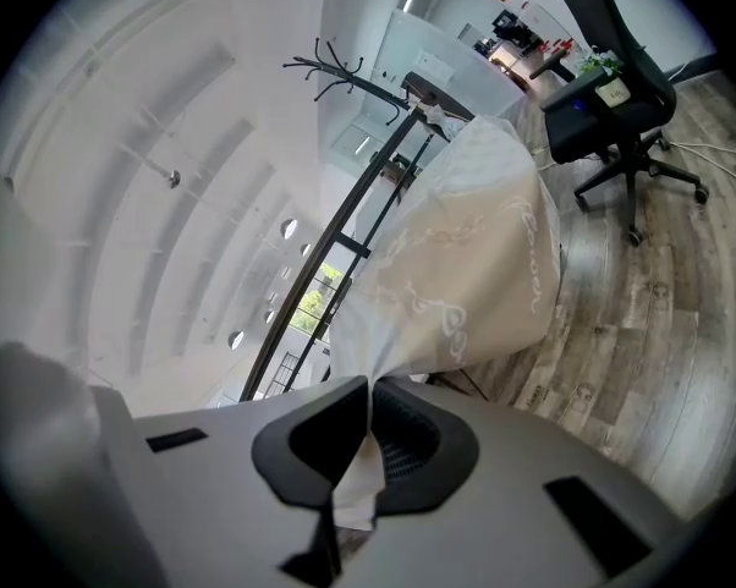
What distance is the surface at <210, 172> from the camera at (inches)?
91.7 in.
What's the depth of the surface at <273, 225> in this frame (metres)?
5.111 m.
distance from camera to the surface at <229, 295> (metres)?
4.678 m.
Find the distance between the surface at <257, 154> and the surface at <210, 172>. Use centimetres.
121.2 cm.
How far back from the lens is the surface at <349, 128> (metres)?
3.243 m.
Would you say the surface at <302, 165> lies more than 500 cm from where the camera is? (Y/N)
N.
